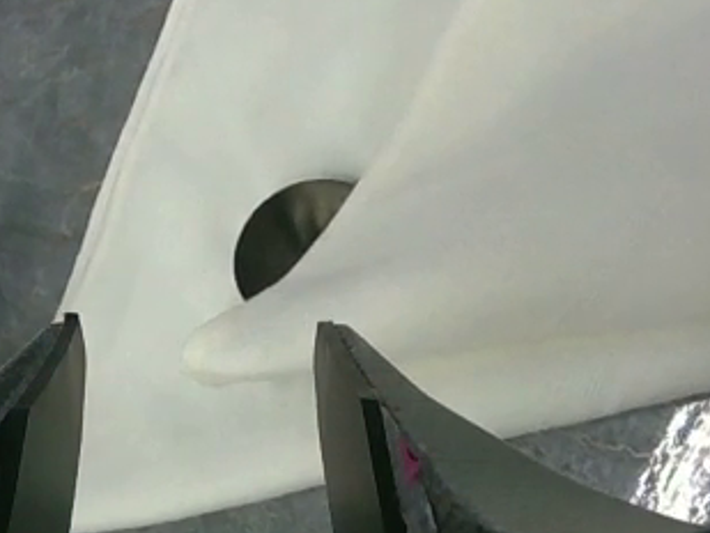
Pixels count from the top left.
Between pixel x=373, y=456 and pixel x=623, y=201, what's closest to the camera?
pixel x=373, y=456
Between pixel x=102, y=132 and pixel x=564, y=405, what's closest to the camera?
pixel x=564, y=405
Between pixel x=56, y=1 and pixel x=299, y=359, what's closest to the camera?
pixel x=299, y=359
